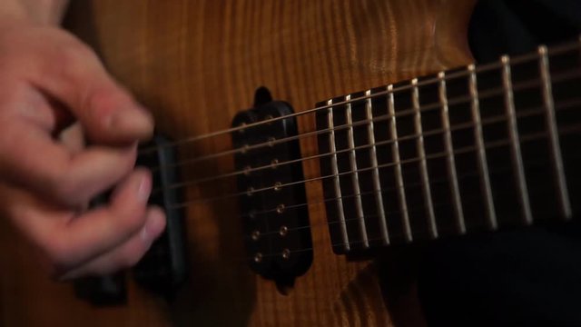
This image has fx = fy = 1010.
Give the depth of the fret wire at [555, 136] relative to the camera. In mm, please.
341 mm
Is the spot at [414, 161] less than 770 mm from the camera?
yes
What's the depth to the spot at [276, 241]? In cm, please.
44.4 cm
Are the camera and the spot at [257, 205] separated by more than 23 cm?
yes
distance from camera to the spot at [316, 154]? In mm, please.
429 mm
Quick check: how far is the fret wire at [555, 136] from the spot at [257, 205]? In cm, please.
15.6 cm
